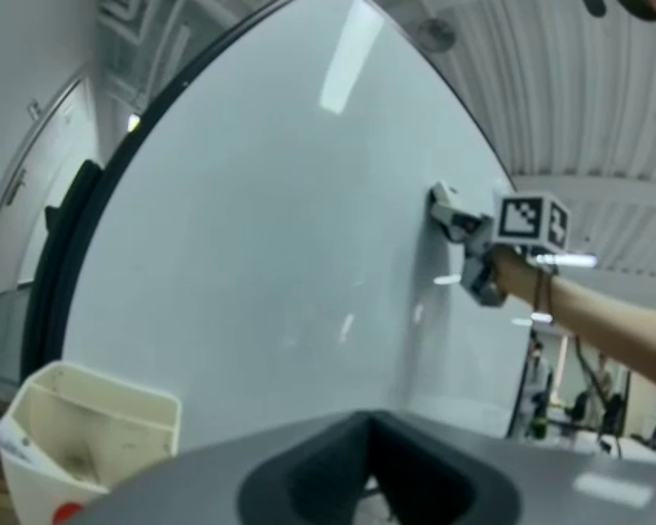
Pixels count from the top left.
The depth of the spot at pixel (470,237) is 29.5 cm.
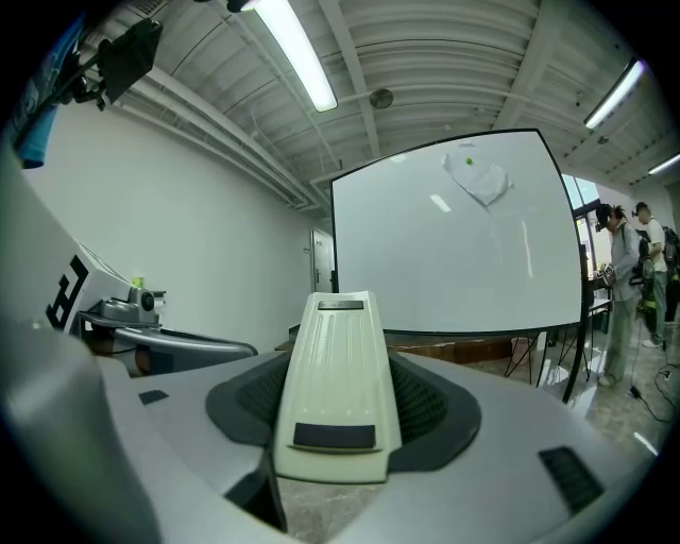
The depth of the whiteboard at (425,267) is 65.3 cm.
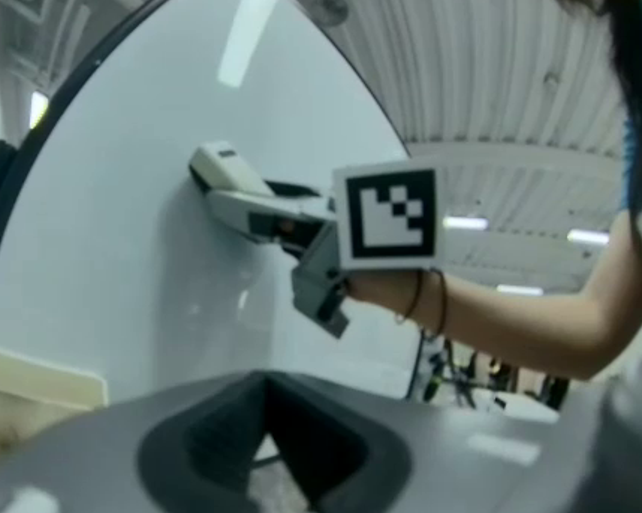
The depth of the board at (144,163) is 16.7 cm.
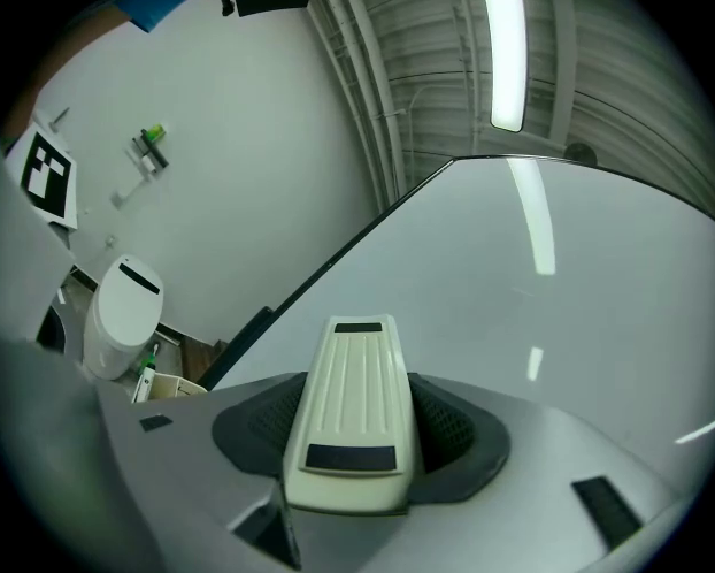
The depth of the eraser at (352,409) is 6.8 cm.
